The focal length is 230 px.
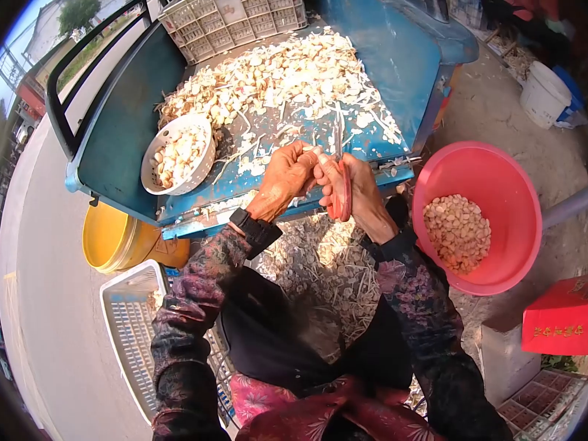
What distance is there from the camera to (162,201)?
0.505 meters

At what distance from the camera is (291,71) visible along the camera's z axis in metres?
0.514

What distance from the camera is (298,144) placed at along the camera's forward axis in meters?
0.325

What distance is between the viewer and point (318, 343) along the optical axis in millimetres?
630

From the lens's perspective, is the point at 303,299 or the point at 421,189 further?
the point at 303,299

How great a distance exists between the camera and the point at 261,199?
29.2 centimetres

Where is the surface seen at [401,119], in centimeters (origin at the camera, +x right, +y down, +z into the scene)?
(23.2, -21.8, 41.7)

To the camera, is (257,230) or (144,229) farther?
(144,229)

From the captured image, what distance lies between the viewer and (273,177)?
29.4cm

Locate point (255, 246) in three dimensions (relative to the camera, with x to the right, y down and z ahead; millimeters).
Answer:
(-54, 36, 308)

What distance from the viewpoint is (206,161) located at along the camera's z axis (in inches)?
17.43

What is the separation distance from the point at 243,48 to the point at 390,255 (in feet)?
2.807

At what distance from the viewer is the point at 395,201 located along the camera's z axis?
71.9 cm

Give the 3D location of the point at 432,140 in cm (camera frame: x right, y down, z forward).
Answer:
(55.2, -31.9, 74.3)

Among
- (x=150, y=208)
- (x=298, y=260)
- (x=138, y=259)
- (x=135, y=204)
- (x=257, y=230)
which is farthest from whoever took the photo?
(x=298, y=260)

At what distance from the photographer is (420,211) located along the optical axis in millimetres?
432

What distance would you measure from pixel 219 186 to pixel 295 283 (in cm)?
42.6

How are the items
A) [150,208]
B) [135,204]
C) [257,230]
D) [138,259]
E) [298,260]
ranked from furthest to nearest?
[298,260]
[138,259]
[150,208]
[135,204]
[257,230]

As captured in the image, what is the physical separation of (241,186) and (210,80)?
0.315 metres

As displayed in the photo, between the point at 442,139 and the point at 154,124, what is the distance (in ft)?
3.331

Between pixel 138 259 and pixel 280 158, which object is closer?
pixel 280 158

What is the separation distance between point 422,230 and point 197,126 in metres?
0.577

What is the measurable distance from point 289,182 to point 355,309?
551mm
